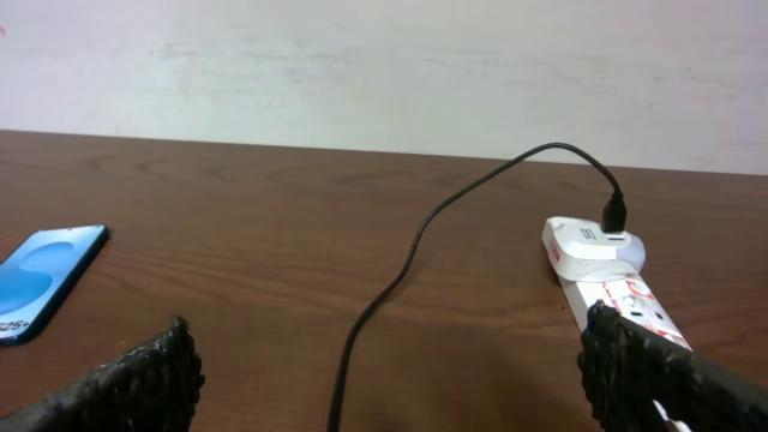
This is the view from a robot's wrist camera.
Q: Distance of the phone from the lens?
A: 36.1cm.
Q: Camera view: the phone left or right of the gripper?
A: Left.
